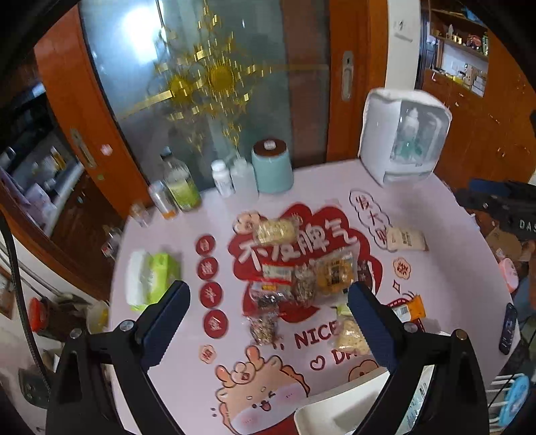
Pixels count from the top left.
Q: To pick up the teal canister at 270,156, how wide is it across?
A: approx. 3.8in
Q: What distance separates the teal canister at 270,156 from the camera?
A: approx. 19.5in
